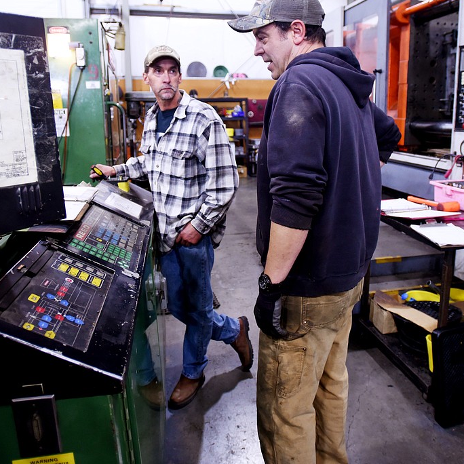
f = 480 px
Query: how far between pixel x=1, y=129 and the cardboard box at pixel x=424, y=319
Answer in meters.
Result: 1.71
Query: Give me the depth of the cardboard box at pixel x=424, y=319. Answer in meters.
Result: 1.99
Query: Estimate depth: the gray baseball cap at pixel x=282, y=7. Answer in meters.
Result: 1.23
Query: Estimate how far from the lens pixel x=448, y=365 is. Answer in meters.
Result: 1.69
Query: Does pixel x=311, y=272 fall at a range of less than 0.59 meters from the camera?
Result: no
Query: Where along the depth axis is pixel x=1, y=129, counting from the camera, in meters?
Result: 0.84
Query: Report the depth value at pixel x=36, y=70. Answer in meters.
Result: 0.87
